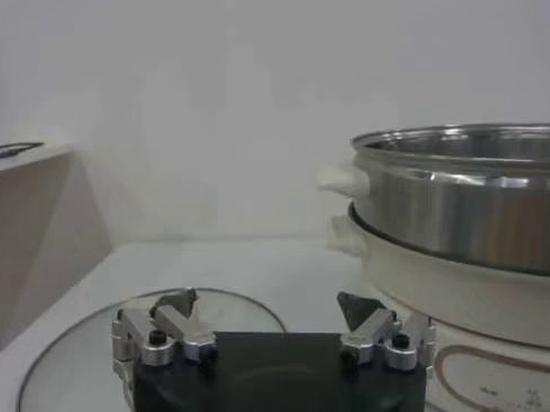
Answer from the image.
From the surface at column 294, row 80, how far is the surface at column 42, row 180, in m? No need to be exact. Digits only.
0.56

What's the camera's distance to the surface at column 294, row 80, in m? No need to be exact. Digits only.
0.67

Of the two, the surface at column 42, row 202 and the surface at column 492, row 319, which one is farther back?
surface at column 42, row 202

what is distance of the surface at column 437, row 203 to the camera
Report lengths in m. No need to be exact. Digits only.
0.27

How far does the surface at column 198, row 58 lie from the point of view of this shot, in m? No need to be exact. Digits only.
0.67

